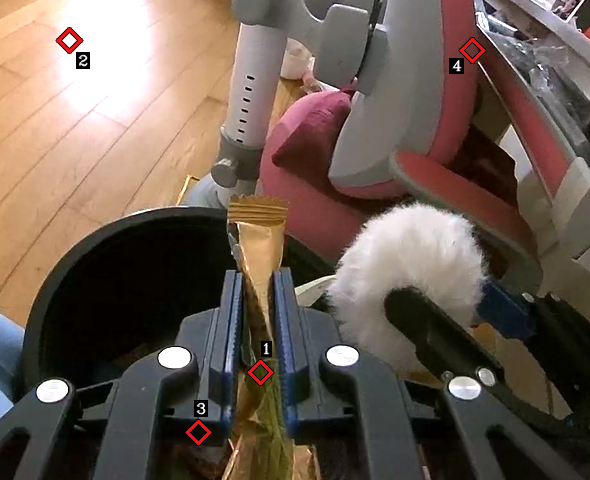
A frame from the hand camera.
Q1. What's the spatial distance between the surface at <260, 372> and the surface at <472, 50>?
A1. Around 322 mm.

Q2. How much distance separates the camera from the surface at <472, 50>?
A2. Around 295 mm.

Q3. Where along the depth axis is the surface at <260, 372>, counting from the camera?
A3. Around 108 mm.

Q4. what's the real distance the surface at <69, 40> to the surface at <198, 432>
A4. Around 1417 mm.

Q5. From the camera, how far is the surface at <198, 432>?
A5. Around 72 mm.

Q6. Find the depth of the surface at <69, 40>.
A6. Around 1053 mm.

